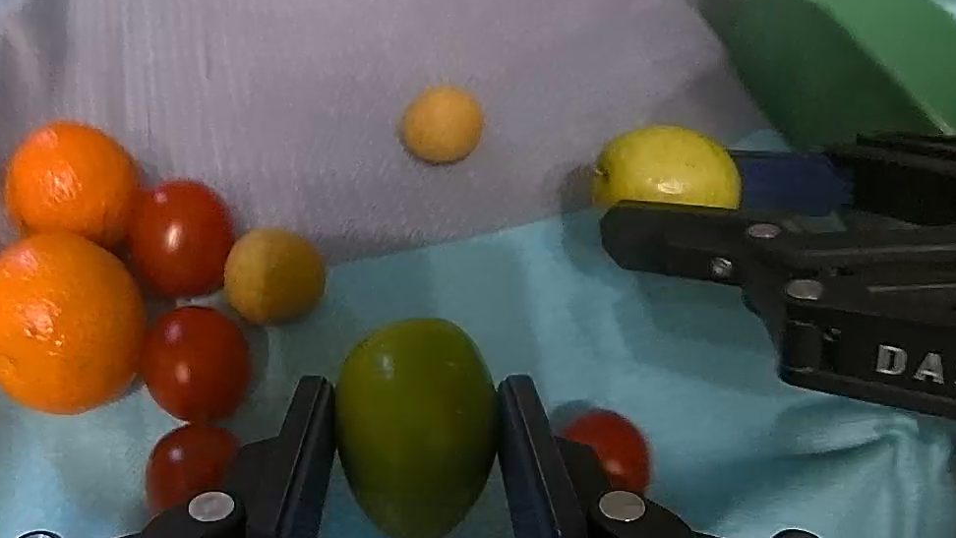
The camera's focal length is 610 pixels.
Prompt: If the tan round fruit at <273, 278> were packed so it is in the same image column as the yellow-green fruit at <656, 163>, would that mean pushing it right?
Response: yes

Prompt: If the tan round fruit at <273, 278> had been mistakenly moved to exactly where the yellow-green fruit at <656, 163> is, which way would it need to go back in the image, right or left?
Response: left

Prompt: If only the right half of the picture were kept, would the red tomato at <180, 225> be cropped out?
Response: yes

